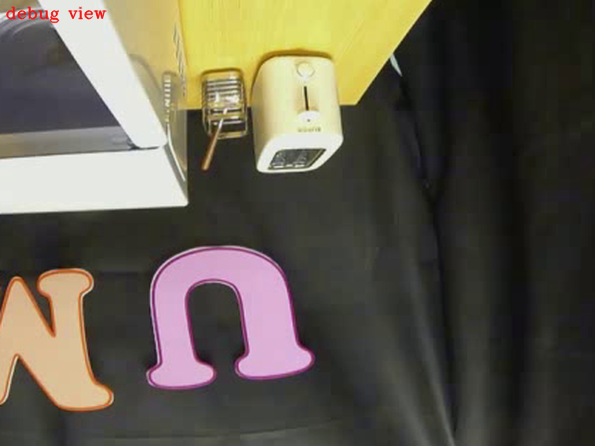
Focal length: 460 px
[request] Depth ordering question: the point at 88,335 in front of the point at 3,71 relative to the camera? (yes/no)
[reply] no
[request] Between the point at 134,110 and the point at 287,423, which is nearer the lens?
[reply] point at 134,110
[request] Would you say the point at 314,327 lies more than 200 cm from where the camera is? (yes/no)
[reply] no
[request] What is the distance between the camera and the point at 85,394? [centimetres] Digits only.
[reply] 77.3
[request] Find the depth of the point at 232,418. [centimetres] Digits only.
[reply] 84.2
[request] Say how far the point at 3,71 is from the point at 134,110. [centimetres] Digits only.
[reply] 35.6
